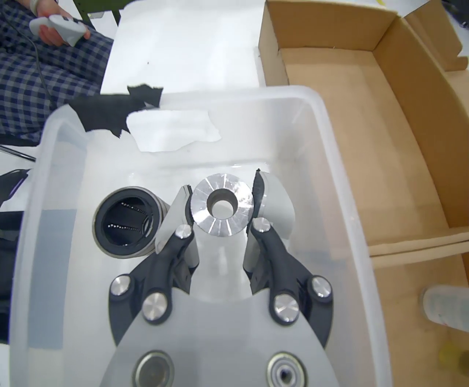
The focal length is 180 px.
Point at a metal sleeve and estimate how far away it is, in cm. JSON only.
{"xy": [125, 223], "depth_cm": 13.7}
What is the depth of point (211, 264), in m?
0.179
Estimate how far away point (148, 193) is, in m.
0.127
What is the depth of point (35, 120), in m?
0.357
